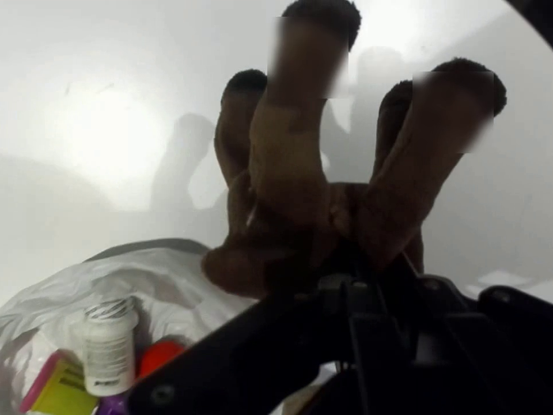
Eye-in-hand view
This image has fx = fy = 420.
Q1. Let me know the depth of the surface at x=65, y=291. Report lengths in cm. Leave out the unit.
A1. 34.4

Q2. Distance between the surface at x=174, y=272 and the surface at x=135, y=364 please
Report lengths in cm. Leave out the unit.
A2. 9.7

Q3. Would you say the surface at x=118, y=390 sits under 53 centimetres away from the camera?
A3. Yes

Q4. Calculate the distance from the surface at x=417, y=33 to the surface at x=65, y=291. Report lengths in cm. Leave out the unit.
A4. 36.2

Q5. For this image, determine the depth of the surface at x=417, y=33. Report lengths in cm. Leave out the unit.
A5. 36.2

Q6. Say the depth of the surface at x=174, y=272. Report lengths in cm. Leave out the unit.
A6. 35.4

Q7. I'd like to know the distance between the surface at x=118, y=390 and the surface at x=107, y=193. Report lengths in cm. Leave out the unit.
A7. 17.0

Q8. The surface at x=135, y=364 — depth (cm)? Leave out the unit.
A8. 37.9

